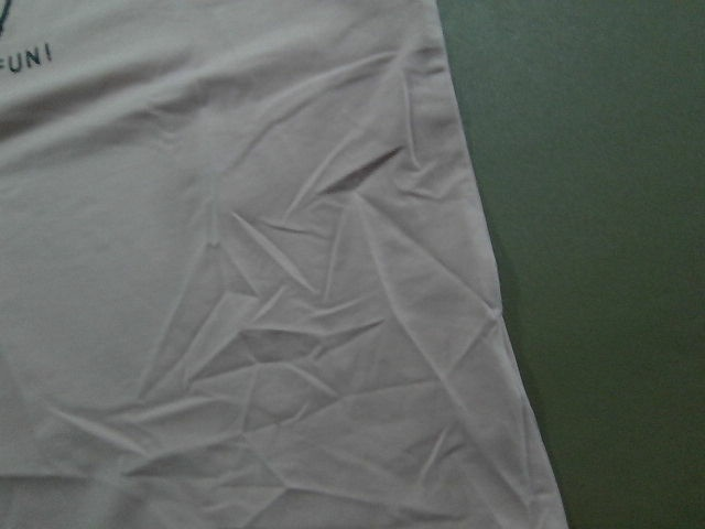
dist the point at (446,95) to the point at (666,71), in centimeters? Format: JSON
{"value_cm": 8.8}
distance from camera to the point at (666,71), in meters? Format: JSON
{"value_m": 0.204}
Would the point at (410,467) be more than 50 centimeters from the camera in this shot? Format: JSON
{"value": false}
